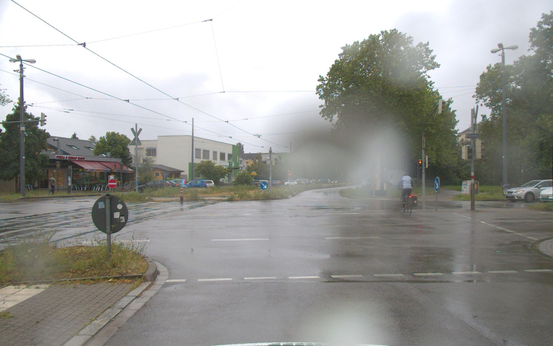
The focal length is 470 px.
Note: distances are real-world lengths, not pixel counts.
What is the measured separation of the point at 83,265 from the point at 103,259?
29 cm

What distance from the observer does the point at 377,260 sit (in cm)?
881

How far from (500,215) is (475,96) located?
75.0 feet

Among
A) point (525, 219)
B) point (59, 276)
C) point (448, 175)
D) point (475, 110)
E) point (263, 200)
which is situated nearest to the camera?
point (59, 276)

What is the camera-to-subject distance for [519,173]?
5570cm

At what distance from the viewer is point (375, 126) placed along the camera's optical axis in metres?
45.8

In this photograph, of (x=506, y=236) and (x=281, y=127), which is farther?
(x=281, y=127)

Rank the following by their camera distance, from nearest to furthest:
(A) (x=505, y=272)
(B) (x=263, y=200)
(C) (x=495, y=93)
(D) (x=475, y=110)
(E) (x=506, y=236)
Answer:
(A) (x=505, y=272) → (E) (x=506, y=236) → (D) (x=475, y=110) → (B) (x=263, y=200) → (C) (x=495, y=93)

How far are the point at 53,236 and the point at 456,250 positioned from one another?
8.47m

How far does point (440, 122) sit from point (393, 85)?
322 inches

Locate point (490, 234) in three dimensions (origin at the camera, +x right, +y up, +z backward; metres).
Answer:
(5.85, -1.71, -13.01)

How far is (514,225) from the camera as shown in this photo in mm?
14851

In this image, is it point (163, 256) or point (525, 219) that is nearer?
point (163, 256)

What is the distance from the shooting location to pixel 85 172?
53.5 m

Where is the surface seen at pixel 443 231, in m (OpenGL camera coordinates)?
(4.79, -1.70, -13.67)

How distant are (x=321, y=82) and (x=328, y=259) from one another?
44.2 metres

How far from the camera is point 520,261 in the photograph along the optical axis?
888cm

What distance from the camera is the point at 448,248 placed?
10185 mm

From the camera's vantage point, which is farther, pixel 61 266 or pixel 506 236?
pixel 506 236

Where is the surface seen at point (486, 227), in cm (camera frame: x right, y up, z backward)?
(637, -169, -1440)

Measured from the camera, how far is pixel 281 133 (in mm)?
32125

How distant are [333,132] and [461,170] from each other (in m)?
32.9

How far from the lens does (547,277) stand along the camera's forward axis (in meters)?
7.37
